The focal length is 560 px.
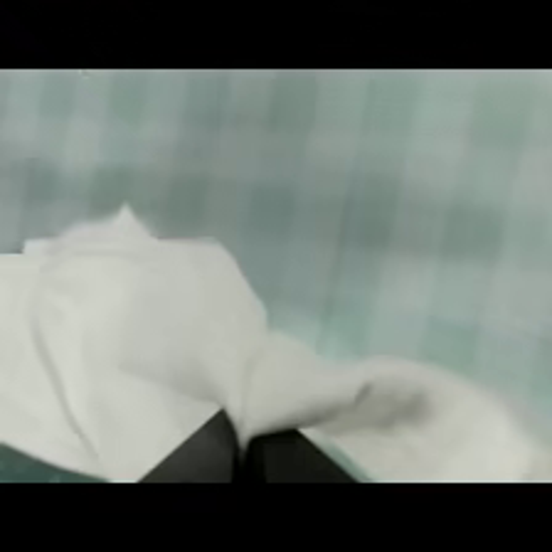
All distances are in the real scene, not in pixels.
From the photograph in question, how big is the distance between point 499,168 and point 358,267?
4.69 inches

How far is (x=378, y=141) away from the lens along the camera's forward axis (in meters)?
0.434

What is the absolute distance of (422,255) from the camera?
415 millimetres

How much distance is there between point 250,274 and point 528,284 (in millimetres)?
203

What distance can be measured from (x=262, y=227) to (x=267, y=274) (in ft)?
0.127

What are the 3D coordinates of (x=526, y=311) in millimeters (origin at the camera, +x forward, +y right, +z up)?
(389, 197, -3)

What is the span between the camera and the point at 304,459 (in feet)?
0.470

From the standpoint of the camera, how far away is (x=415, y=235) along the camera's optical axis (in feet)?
1.369

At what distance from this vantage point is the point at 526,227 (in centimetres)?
39.3

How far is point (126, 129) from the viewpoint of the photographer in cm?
50.5

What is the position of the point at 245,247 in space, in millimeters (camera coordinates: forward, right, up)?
(463, 5, 49)

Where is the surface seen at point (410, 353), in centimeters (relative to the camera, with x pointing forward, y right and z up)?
(41.2, 12.4, -3.4)

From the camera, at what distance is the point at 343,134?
17.48 inches

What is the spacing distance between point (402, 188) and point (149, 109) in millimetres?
232

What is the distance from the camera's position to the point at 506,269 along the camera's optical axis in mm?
395

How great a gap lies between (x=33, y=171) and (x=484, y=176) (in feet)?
1.310

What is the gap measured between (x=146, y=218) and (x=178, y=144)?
7.0 cm

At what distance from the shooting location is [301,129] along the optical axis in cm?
45.6
